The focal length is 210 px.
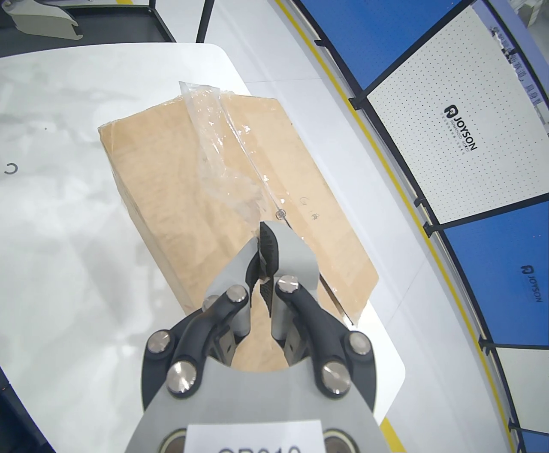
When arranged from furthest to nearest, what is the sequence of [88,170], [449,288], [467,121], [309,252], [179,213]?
[449,288], [467,121], [88,170], [179,213], [309,252]

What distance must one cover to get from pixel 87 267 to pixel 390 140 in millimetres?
2543

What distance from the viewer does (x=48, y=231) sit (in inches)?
10.44

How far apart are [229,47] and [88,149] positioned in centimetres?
167.2

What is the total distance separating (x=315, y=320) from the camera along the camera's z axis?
0.230ft

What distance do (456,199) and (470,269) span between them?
77.4 centimetres

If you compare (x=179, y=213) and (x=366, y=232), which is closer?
(x=179, y=213)

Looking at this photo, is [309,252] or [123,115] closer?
[309,252]

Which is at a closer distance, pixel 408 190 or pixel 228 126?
pixel 228 126

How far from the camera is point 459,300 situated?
6.703 feet

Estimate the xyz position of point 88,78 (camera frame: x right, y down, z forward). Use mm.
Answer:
(-318, -267, 339)

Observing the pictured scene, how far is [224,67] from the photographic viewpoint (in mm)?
495

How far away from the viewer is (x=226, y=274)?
94 millimetres

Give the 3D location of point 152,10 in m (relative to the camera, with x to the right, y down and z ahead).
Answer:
(-0.452, -0.862, 0.733)

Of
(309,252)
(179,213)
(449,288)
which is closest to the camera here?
(309,252)

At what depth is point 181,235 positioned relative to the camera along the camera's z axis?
18.6 centimetres

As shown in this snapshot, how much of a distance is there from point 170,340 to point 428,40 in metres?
2.465

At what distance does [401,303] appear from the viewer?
1.593 m

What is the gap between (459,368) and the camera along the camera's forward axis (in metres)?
1.768

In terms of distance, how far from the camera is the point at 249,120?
0.823 ft

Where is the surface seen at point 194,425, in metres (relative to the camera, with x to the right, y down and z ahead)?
(-0.017, 0.046, 0.047)

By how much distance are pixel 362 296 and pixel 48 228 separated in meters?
0.421

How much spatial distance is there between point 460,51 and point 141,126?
2343 millimetres
